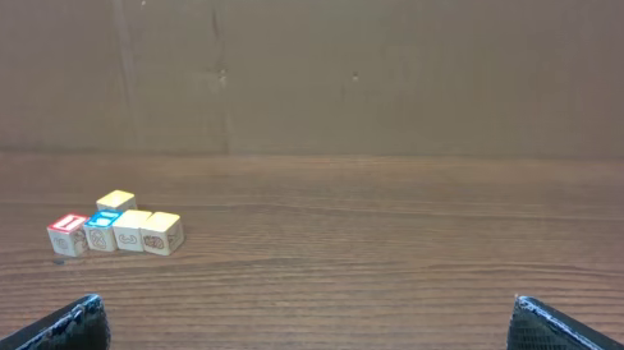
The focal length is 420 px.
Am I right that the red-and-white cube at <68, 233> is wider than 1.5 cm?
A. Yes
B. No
A. Yes
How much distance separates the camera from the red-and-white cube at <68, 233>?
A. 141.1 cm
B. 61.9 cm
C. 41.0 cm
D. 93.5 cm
C. 41.0 cm
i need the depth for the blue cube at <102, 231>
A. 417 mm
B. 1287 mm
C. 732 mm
A. 417 mm
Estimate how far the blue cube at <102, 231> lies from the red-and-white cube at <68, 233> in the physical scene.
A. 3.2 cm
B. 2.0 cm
A. 3.2 cm
